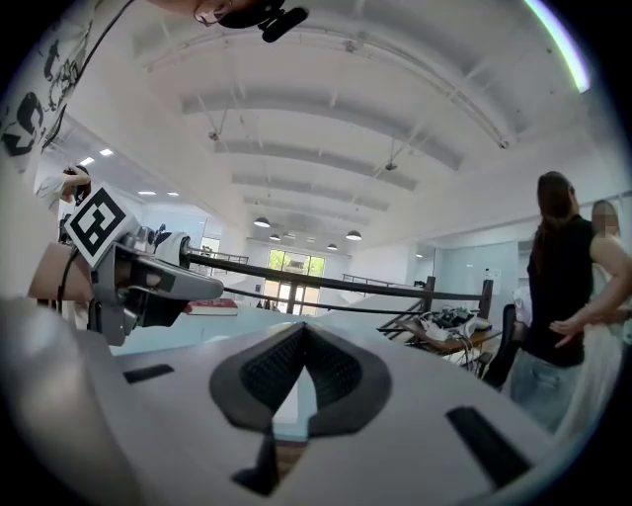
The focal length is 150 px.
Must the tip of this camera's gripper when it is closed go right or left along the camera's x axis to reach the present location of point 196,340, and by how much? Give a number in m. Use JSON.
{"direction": "left", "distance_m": 0.438}

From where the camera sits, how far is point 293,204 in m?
6.003

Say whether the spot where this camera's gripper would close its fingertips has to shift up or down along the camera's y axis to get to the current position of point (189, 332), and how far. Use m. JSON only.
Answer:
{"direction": "down", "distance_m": 0.287}

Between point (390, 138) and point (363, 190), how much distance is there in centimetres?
229.5

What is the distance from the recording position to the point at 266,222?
180.26 inches

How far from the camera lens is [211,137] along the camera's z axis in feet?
6.249

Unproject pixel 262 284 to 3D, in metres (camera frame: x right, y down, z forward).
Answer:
(-2.636, 1.801, 7.962)

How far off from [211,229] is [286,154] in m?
4.188

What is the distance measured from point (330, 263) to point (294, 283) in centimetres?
623.8

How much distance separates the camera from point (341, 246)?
7.320 meters

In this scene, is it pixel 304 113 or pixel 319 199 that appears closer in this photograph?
pixel 304 113

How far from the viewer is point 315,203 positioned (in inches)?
225.46

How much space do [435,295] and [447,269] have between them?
3811mm

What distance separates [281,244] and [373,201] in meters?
4.350

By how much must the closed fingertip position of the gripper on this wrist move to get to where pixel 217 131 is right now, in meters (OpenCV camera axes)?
(-1.568, -2.101, 1.800)

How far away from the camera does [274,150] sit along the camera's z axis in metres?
3.281

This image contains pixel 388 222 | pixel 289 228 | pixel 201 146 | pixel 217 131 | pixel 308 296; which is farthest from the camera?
pixel 308 296

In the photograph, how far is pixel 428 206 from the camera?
3244 millimetres

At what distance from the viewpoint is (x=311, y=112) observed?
197.1cm

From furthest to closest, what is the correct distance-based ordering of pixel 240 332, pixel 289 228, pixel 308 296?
pixel 308 296
pixel 289 228
pixel 240 332

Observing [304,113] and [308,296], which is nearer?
[304,113]

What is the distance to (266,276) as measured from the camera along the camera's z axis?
3.941ft

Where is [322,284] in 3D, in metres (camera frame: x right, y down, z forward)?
(0.104, 0.272, 1.226)

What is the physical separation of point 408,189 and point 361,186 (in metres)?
1.380

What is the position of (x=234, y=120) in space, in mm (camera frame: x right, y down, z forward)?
(-1591, -2780, 2349)

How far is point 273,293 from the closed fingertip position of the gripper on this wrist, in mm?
8426

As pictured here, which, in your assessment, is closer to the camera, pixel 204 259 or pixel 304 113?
pixel 204 259
